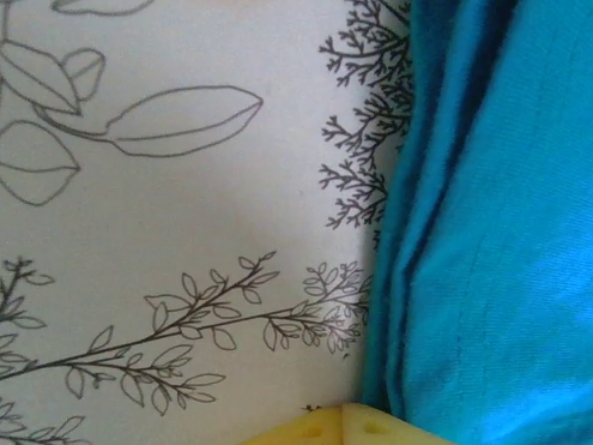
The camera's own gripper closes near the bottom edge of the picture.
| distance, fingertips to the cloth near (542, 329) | 2 inches |
